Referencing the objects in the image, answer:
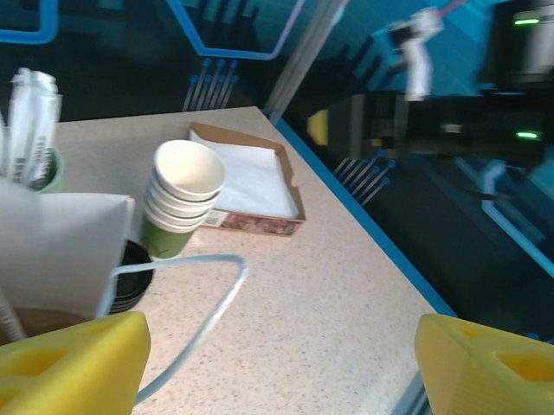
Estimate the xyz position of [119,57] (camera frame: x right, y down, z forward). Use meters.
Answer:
(-0.266, -0.253, 0.565)

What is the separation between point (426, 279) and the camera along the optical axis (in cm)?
78.5

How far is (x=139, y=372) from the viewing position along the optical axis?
90 mm

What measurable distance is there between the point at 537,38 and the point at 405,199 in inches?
21.69

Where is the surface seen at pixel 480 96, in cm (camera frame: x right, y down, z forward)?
(17.7, -9.6, 29.0)

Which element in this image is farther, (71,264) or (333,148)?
(333,148)

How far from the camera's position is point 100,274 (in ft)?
0.979

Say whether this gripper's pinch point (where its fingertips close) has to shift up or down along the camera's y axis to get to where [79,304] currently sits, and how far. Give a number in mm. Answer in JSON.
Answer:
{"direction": "down", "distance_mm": 69}

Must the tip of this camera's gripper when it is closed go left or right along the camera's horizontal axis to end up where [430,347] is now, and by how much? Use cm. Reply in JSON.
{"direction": "right", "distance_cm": 3.8}

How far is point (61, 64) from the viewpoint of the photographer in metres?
0.513

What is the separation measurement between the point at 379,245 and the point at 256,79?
0.499 metres

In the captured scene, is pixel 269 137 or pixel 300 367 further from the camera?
pixel 269 137

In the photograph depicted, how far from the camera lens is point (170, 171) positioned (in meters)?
0.425

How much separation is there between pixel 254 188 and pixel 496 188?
0.468 m

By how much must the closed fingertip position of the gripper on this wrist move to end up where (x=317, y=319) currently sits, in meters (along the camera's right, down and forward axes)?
(0.067, 0.155, 0.474)

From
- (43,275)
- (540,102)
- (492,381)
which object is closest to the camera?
(492,381)

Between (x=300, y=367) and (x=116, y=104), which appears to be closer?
(x=300, y=367)

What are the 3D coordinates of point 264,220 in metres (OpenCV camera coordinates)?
(-0.022, 0.023, 0.594)

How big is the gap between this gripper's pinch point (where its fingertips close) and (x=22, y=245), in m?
0.246

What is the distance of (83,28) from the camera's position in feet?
1.628

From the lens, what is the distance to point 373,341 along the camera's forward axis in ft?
1.935

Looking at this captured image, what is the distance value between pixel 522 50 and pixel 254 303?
448 millimetres

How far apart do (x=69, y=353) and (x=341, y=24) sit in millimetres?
851

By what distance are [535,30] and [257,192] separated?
1.605ft

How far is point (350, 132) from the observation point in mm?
312

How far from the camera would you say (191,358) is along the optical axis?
0.439 meters

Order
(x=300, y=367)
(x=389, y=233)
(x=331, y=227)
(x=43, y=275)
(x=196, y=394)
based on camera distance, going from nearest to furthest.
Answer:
(x=43, y=275) < (x=196, y=394) < (x=300, y=367) < (x=331, y=227) < (x=389, y=233)
